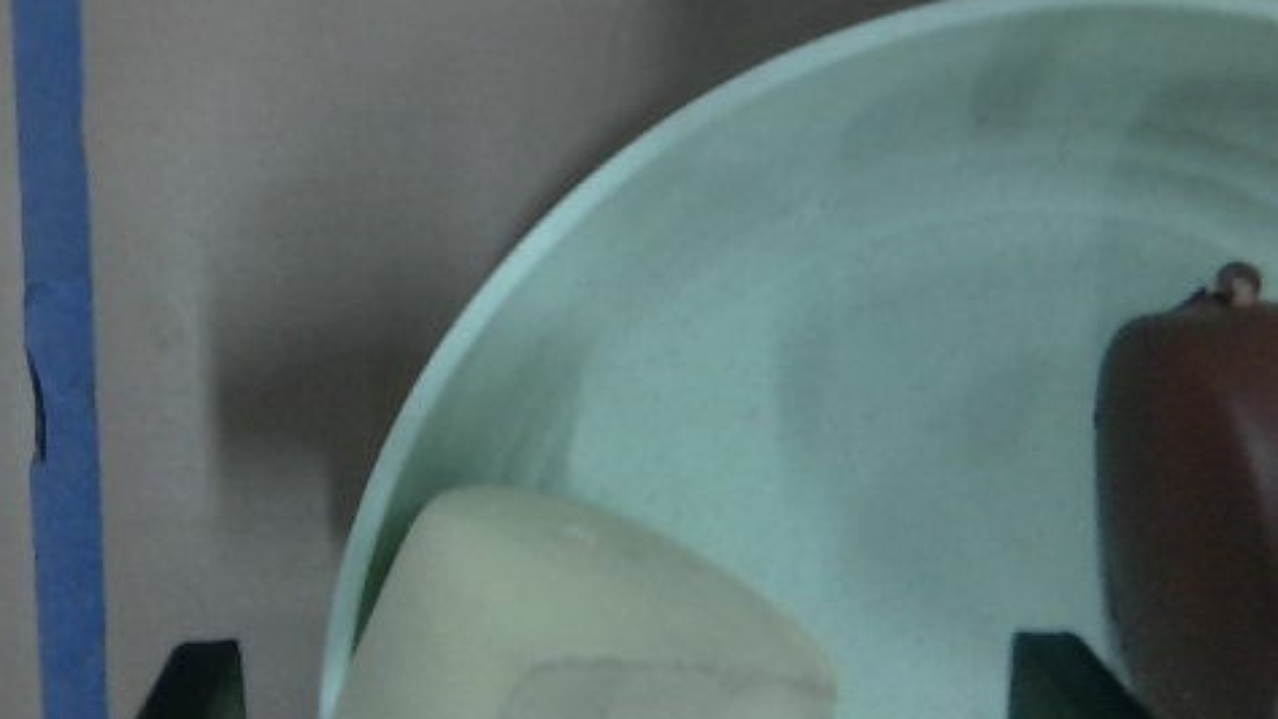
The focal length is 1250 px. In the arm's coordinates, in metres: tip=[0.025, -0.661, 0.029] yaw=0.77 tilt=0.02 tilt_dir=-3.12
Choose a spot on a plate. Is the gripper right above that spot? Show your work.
Plate: pixel (803, 333)
Where the gripper would land: (617, 666)
Offset right in the picture ≈ 0.029 m
Offset up in the picture ≈ 0.039 m
Picture right, in the arm's axes = (cos(yaw), sin(yaw)) = (cos(0.77), sin(0.77)) = (0.718, 0.696)
Picture up, in the arm's axes = (-sin(yaw), cos(yaw)) = (-0.696, 0.718)
Move = offset right × picture right + offset up × picture up = 0.029 × (0.718, 0.696) + 0.039 × (-0.696, 0.718) = (-0.006, 0.048) m
Target = tip + move = (0.025, -0.661) + (-0.006, 0.048) = (0.019, -0.613) m
Length of the move = √((-0.006)² + 0.048²) = 0.048 m
Lined up (within 0.02 m)? 0.048 ≥ 0.02, so no
